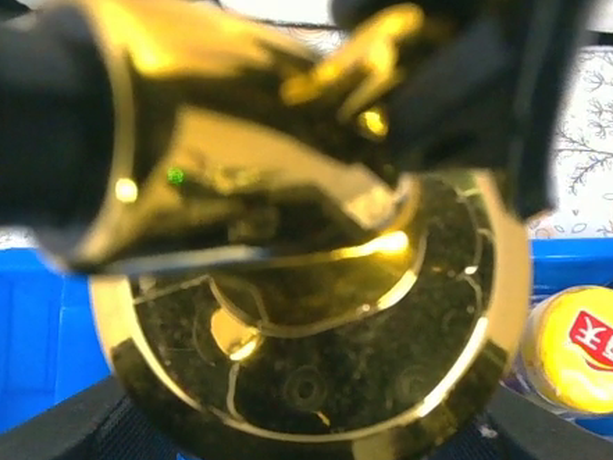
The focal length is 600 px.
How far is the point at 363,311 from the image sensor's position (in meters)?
0.087

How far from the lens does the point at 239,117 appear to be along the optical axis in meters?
0.068

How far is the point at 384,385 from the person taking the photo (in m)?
0.085

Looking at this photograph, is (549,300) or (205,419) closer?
(205,419)

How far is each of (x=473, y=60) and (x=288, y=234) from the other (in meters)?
0.029

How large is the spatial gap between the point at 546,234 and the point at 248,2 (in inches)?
9.44

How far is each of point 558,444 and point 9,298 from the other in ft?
0.846

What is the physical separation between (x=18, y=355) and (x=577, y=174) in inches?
13.32

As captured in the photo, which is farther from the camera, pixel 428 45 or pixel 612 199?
pixel 612 199

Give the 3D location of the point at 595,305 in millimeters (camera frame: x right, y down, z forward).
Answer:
(75, 19, 151)

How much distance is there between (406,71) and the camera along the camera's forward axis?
7.2cm

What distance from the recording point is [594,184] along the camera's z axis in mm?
379

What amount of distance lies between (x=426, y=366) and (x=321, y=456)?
20mm

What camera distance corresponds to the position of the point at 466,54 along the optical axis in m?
0.068

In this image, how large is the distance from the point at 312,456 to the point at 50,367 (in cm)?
27.4

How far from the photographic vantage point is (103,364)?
32.6 centimetres

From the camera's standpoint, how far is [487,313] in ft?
0.282

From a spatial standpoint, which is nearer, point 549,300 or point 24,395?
point 549,300

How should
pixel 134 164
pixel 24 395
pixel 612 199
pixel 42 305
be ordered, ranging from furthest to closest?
pixel 612 199
pixel 42 305
pixel 24 395
pixel 134 164

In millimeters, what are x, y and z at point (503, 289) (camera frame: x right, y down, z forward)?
(29, 9, 87)

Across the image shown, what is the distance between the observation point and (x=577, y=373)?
0.147 meters

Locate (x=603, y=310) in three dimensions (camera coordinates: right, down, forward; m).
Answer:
(0.077, 0.021, 0.151)

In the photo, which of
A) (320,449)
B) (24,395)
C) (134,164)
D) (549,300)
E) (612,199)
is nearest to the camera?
(134,164)
